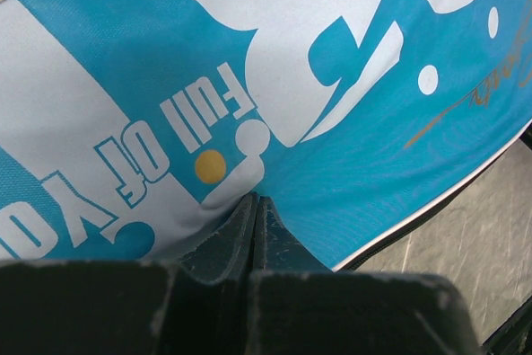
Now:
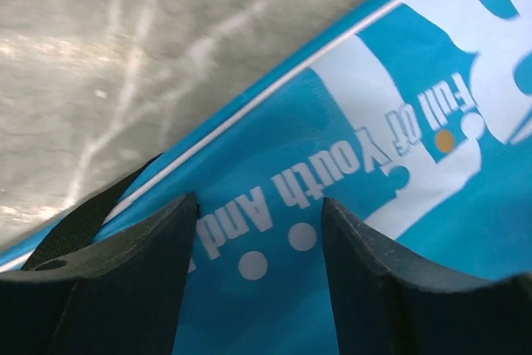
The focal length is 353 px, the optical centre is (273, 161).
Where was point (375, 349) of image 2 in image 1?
on the gripper
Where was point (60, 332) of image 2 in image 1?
on the gripper
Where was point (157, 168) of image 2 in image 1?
out of view
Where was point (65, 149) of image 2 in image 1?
out of view
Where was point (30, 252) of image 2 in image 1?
out of view
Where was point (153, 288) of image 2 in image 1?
on the gripper
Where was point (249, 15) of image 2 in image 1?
out of view
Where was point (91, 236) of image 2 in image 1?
out of view
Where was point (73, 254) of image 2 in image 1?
on the gripper
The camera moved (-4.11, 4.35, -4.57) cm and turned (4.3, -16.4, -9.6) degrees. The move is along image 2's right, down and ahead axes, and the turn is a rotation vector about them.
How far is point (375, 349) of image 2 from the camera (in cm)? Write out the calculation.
Same point in image 1: it moves with the camera, so can't triangulate
Estimated depth ≈ 7.3 cm
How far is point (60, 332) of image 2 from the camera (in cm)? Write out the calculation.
Same point in image 1: it moves with the camera, so can't triangulate
Estimated depth ≈ 5.7 cm
